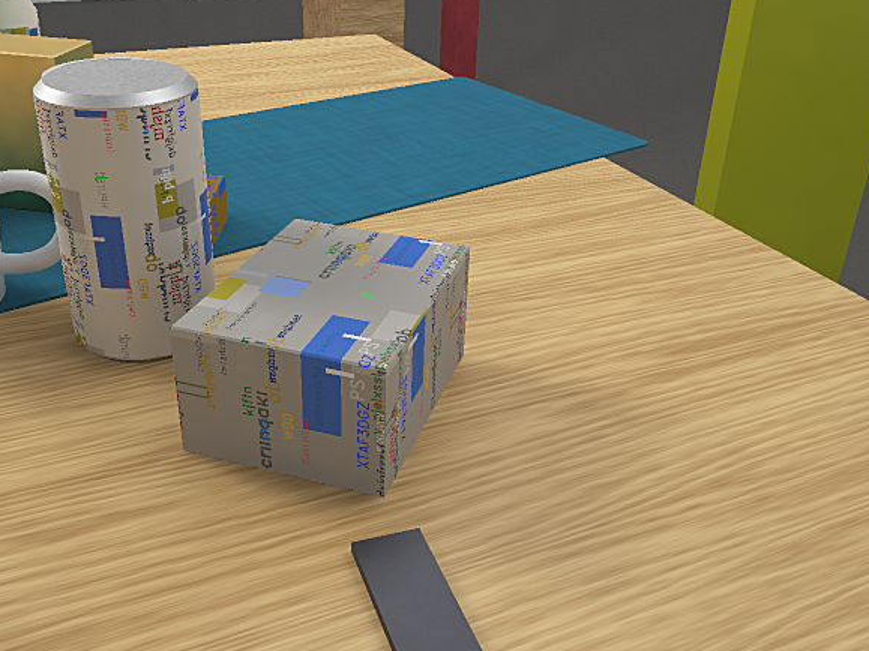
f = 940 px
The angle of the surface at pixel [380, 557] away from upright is 90 degrees.
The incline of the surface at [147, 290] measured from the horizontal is 90 degrees.
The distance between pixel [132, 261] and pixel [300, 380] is 0.111 meters.
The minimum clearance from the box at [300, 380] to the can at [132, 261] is 0.031 meters.
